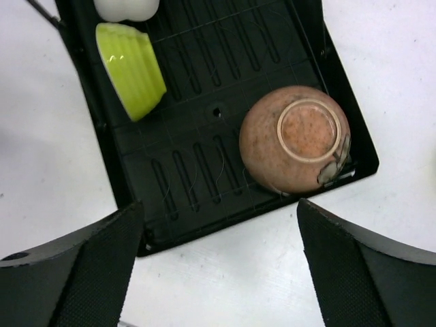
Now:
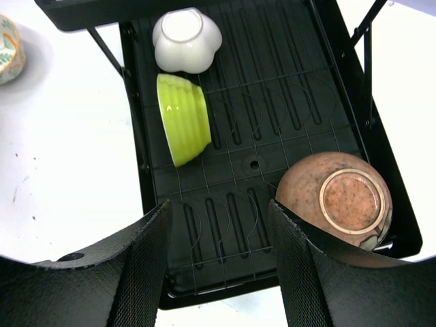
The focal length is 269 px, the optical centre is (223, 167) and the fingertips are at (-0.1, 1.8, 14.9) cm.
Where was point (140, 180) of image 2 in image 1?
[98, 139]
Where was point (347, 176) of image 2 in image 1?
[303, 107]
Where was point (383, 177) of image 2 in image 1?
[340, 105]
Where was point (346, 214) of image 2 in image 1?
[304, 144]
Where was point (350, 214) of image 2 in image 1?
[308, 143]
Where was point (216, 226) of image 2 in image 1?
[186, 176]
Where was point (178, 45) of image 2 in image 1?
out of view
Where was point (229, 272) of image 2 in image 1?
[204, 219]
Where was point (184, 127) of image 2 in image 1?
[133, 77]
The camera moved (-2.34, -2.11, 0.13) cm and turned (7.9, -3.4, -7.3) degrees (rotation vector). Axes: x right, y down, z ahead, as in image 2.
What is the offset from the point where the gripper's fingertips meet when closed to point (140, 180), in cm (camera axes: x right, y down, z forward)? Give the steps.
In image 1: (98, 139)
Lens distortion: small
Corrected for the turn = (98, 139) rotated by (-7.9, 3.4, 7.3) degrees = (120, 162)
Disparity in x = 120 - 140 = -20 px
Pixels from centre = 120 - 223 = -103 px
Depth = (focal length * move right - pixels from centre * move ahead) / disparity = (269 * (-2.34) - (-103) * 0.13) / (-20) = (-629.46 - (-13.39)) / (-20) = -616.07 / (-20) = 30.8 cm
Right of the camera = (x - centre x) * depth / focal length = (140 - 223) * 30.8 / 269 = -9.5 cm
Down from the camera = (y - centre y) * depth / focal length = (180 - 167) * 30.8 / 269 = 1.5 cm
From the fingertips = (right, down, depth) - fingertips = (-9.5, 1.5, 30.8) - (-0.1, 1.8, 14.9) = (-9.4, -0.3, 15.9) cm
If I closed now, would that point be between the fingertips? no
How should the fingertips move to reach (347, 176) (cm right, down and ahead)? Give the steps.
In image 1: (303, 107)
Lens distortion: small
Corrected for the turn = (303, 107) rotated by (-7.9, 3.4, 7.3) degrees = (324, 156)
Disparity in x = 324 - 347 = -23 px
Pixels from centre = 324 - 223 = 101 px
Depth = (focal length * move right - pixels from centre * move ahead) / disparity = (269 * (-2.34) - 101 * 0.13) / (-23) = (-629.46 - 13.13) / (-23) = -642.59 / (-23) = 27.9 cm
Right of the camera = (x - centre x) * depth / focal length = (347 - 223) * 27.9 / 269 = 12.9 cm
Down from the camera = (y - centre y) * depth / focal length = (176 - 167) * 27.9 / 269 = 0.9 cm
From the fingertips = (right, down, depth) - fingertips = (12.9, 0.9, 27.9) - (-0.1, 1.8, 14.9) = (13.0, -0.9, 13.0) cm
If I closed now, would that point be between the fingertips? no
